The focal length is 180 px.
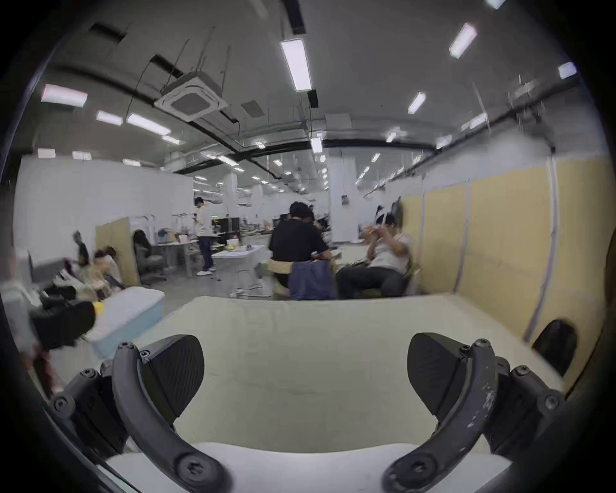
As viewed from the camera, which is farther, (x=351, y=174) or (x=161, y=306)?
(x=351, y=174)

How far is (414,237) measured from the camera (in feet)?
8.276

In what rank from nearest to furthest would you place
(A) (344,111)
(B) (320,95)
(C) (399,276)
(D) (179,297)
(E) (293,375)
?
(E) (293,375), (C) (399,276), (D) (179,297), (B) (320,95), (A) (344,111)

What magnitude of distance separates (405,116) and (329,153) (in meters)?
3.645

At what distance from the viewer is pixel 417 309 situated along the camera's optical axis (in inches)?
37.63

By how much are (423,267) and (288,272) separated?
6.290 feet

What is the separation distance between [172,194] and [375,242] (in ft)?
20.643

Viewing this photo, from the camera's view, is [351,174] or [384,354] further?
[351,174]

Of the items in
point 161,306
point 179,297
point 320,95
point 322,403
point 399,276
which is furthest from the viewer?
point 320,95

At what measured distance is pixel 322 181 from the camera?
7.335 m

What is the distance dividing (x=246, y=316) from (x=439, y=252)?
2129 millimetres

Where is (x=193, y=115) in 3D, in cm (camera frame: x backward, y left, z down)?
(-244.7, 223.1, -256.0)

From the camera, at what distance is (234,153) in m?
5.968

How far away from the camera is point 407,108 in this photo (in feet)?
15.758

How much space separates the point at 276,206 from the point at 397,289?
24.133 ft

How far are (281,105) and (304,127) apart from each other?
1209 millimetres

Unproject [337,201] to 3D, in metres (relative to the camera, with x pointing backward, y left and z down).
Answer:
(-6.533, -1.098, -1.671)

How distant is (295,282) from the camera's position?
1.360 meters

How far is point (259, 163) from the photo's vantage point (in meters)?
7.337

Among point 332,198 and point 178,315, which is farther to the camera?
point 332,198

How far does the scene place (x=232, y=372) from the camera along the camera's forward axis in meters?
0.561

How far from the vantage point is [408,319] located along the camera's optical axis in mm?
871

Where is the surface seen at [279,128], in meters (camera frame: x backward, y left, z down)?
(-5.950, 1.106, -4.530)
